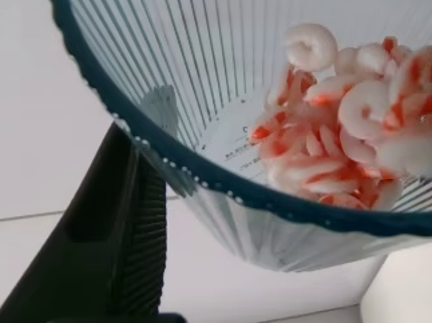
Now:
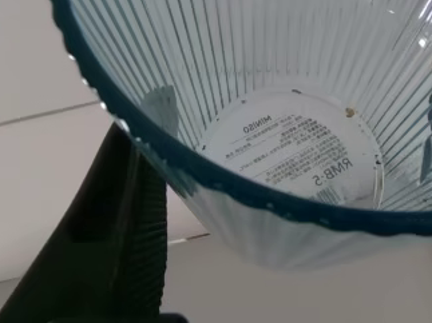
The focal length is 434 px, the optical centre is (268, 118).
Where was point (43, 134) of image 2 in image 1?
out of view
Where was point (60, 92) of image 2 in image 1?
out of view
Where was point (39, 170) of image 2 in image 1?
out of view
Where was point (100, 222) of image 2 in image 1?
on the gripper
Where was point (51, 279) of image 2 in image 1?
on the gripper
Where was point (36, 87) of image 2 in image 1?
out of view
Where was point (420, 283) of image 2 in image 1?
out of view
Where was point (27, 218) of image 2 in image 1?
out of view
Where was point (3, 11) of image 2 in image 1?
out of view
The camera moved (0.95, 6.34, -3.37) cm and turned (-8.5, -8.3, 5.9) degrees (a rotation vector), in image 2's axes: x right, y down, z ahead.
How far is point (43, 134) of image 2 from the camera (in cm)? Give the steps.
Same point in image 1: out of view, so can't triangulate
Estimated depth ≈ 44.0 cm
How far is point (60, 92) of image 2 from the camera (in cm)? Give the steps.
Same point in image 1: out of view, so can't triangulate
Estimated depth ≈ 40.3 cm
